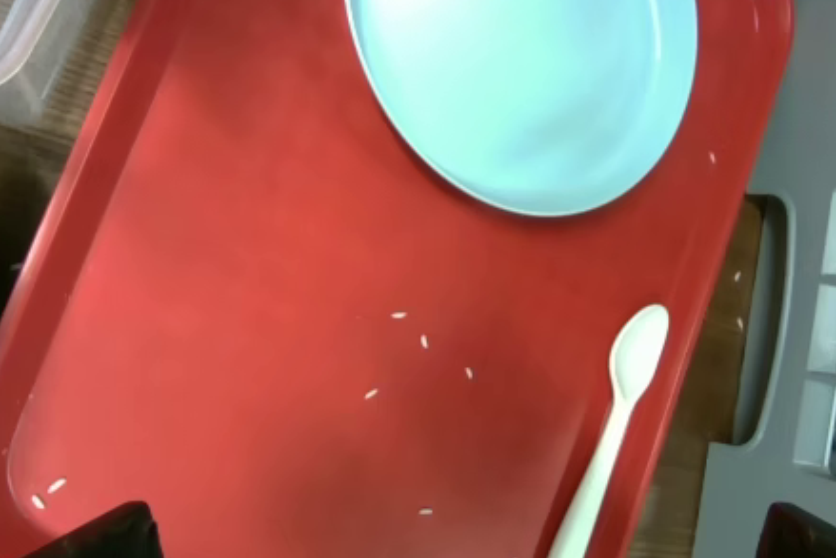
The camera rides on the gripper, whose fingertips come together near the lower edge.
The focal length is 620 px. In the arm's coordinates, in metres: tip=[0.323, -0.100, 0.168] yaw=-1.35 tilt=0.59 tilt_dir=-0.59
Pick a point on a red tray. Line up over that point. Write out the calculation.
Red tray: at (254, 227)
Going straight down, the gripper lands at: (271, 372)
Offset right in the picture ≈ -0.007 m
Offset up in the picture ≈ 0.059 m
Picture right, in the arm's axes = (cos(yaw), sin(yaw)) = (cos(-1.35), sin(-1.35)) = (0.219, -0.976)
Picture up, in the arm's axes = (-sin(yaw), cos(yaw)) = (0.976, 0.219)
Move = offset right × picture right + offset up × picture up = -0.007 × (0.219, -0.976) + 0.059 × (0.976, 0.219) = (0.056, 0.020) m
Target = tip + move = (0.323, -0.100) + (0.056, 0.020) = (0.379, -0.080) m
Distance to move = √(0.056² + 0.020²) = 0.059 m
Lined up before the move (within 0.02 m)? 0.059 ≥ 0.02, so no
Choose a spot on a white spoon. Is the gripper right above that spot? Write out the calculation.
White spoon: at (638, 345)
Going straight down, the gripper lands at: (271, 372)
Offset right in the picture ≈ 0.188 m
Offset up in the picture ≈ 0.005 m
Picture right, in the arm's axes = (cos(yaw), sin(yaw)) = (cos(-1.35), sin(-1.35)) = (0.219, -0.976)
Picture up, in the arm's axes = (-sin(yaw), cos(yaw)) = (0.976, 0.219)
Move = offset right × picture right + offset up × picture up = 0.188 × (0.219, -0.976) + 0.005 × (0.976, 0.219) = (0.046, -0.182) m
Target = tip + move = (0.323, -0.100) + (0.046, -0.182) = (0.369, -0.282) m
Distance to move = √(0.046² + (-0.182)²) = 0.188 m
Lined up (within 0.02 m)? 0.188 ≥ 0.02, so no
